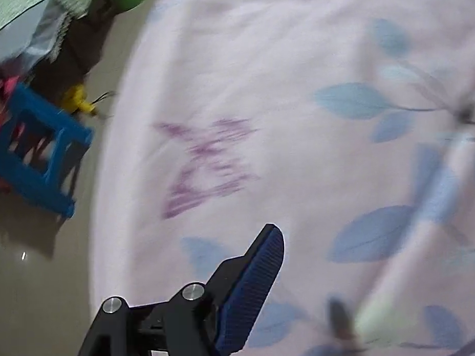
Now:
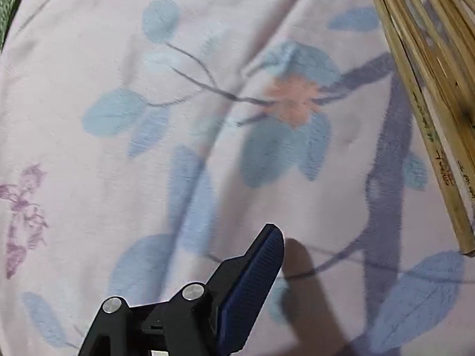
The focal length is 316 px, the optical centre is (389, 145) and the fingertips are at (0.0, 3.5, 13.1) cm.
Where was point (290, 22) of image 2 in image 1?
out of view
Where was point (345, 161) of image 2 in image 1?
out of view
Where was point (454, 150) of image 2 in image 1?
out of view
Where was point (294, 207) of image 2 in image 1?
out of view
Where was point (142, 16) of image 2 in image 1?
[370, 28]
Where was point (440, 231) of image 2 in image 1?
out of view
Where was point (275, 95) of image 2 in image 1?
out of view
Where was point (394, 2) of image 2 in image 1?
out of view
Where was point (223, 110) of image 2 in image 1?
[456, 126]
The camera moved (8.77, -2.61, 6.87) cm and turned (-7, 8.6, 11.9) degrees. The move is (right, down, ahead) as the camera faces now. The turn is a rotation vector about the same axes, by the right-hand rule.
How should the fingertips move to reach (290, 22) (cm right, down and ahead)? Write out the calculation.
Same point in image 1: out of view, so can't triangulate
Depth ~ 16.1 cm
Right of the camera ~ -5.5 cm
Down from the camera ~ -6.8 cm
Offset = (right, down, depth) - fingertips = (-5.5, -6.8, 16.1) - (0.0, 3.5, 13.1) = (-5.5, -10.3, 3.0) cm
Is that point where the fingertips would close? no
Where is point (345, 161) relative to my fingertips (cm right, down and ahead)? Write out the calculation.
Same point in image 1: out of view, so can't triangulate
Depth ~ 14.1 cm
Right of the camera = (x - centre x) * depth / focal length = (345 - 389) * 14.1 / 316 = -2.0 cm
Down from the camera = (y - centre y) * depth / focal length = (161 - 145) * 14.1 / 316 = 0.7 cm
Offset = (right, down, depth) - fingertips = (-2.0, 0.7, 14.1) - (0.0, 3.5, 13.1) = (-2.0, -2.8, 1.0) cm
Is that point where the fingertips would close? no
